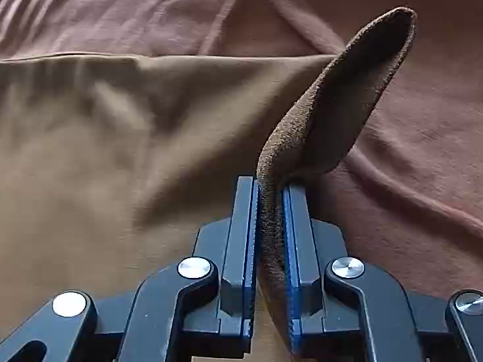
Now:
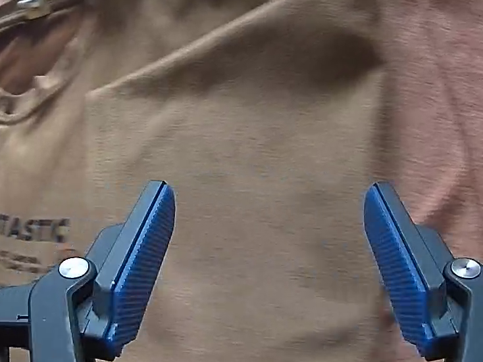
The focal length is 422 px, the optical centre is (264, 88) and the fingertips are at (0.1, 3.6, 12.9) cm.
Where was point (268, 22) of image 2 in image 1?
[89, 112]
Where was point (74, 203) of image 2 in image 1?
out of view
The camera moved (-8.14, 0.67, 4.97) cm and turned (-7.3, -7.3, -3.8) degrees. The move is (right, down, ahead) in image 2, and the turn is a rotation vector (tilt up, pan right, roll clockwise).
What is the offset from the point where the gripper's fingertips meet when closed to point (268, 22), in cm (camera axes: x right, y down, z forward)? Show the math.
Match in image 1: (89, 112)
Lens distortion: too large to triangulate
Depth ≈ 19.2 cm
Right of the camera = (x - centre x) · depth / focal length = (268 - 264) · 19.2 / 422 = 0.2 cm
Down from the camera = (y - centre y) · depth / focal length = (22 - 88) · 19.2 / 422 = -3.0 cm
From the fingertips = (right, down, depth) - fingertips = (0.2, -3.0, 19.2) - (0.1, 3.6, 12.9) = (0.1, -6.6, 6.3) cm
Would the fingertips close on that exact spot? no
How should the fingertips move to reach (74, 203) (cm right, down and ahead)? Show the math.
Match in image 1: out of view, so can't triangulate
Depth ≈ 19.8 cm
Right of the camera ≈ -9.9 cm
Down from the camera ≈ 6.0 cm
From the fingertips = (right, down, depth) - fingertips = (-9.9, 6.0, 19.8) - (0.1, 3.6, 12.9) = (-10.0, 2.4, 6.9) cm
Would the fingertips close on that exact spot? no
